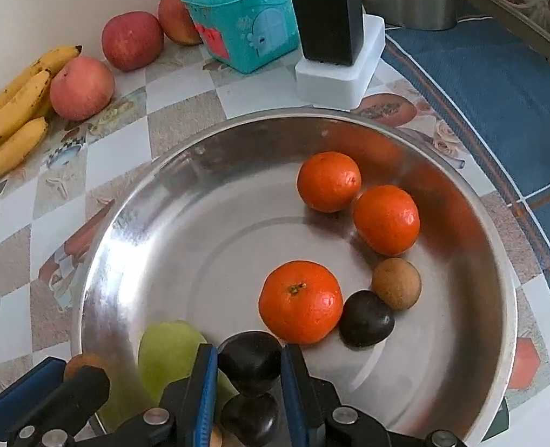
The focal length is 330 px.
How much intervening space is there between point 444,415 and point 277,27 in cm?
30.3

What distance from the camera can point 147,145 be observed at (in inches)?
10.20

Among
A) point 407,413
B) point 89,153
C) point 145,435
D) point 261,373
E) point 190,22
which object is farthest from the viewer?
point 190,22

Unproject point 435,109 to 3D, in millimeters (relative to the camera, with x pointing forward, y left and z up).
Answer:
(228, -125, 91)

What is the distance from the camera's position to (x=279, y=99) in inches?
10.24

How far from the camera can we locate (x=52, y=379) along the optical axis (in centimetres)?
12.0

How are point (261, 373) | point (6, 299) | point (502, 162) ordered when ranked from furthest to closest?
point (6, 299), point (502, 162), point (261, 373)

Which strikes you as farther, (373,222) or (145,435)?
(373,222)

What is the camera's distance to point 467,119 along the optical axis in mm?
219

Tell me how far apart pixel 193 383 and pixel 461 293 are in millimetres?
139

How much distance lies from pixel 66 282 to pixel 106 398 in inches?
5.22

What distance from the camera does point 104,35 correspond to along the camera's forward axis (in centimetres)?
30.5

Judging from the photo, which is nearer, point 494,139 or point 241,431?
point 241,431

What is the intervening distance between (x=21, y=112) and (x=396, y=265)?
39.0 cm

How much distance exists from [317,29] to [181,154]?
0.418 ft

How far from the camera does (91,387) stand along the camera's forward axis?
4.24 inches

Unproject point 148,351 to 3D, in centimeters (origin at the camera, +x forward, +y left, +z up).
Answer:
(14.2, 6.0, -6.1)

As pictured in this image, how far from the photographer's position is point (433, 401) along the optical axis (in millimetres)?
133

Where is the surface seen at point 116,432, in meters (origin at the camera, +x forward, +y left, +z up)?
(0.061, 0.038, -0.050)

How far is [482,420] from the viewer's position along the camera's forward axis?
0.330 ft

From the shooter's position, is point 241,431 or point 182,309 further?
point 182,309

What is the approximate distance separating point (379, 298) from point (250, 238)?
8.5 cm

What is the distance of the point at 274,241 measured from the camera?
0.648 feet
